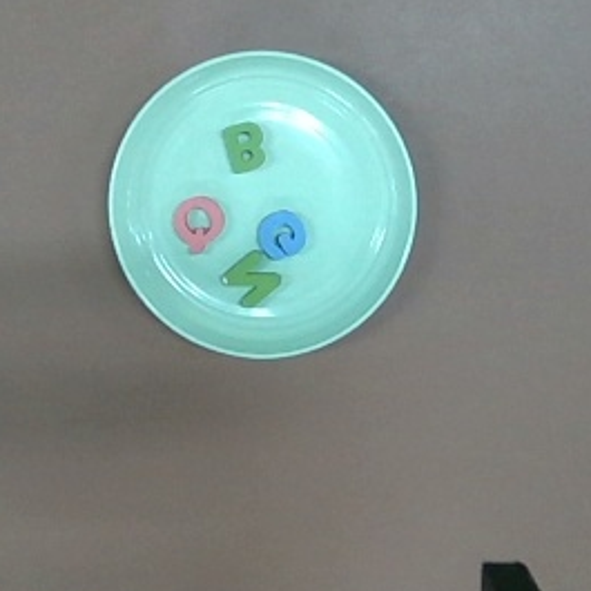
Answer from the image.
How far is the mint green plate from me, looking through this camera?

~22.6 inches

Set the gripper width for the mint green plate: how wide is it?

~7.8 inches

